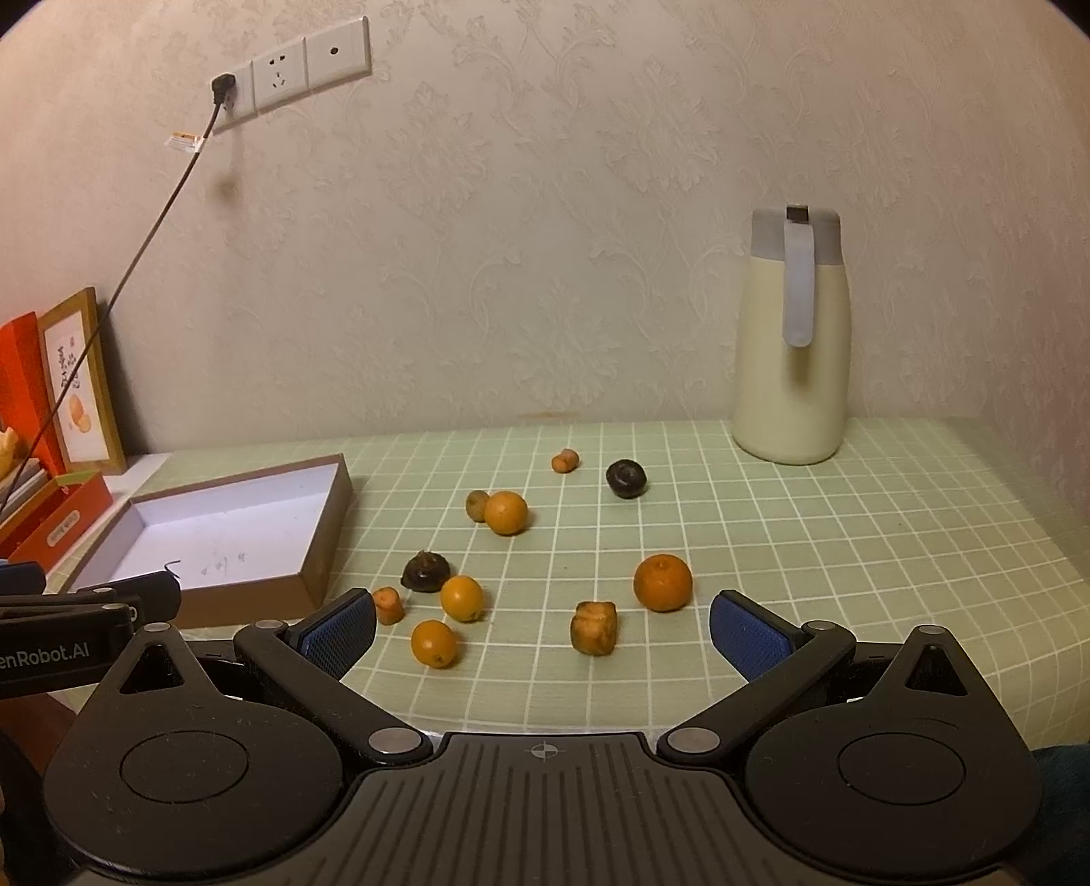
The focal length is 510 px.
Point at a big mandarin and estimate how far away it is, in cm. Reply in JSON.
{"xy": [664, 579], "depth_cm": 34.5}
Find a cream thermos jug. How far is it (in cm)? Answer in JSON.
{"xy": [770, 420], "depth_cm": 49.8}
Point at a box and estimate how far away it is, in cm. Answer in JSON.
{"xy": [247, 546], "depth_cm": 47.2}
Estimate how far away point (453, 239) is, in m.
0.565
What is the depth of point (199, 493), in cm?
52.4
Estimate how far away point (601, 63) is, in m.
0.440
